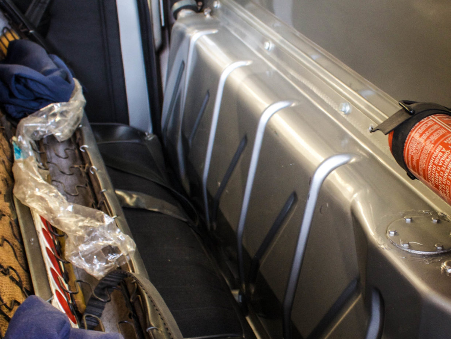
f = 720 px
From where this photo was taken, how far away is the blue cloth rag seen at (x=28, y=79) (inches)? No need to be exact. 54
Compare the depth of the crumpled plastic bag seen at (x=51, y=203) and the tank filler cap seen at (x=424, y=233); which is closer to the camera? tank filler cap
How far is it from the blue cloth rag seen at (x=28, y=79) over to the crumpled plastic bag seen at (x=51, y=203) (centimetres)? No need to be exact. 34
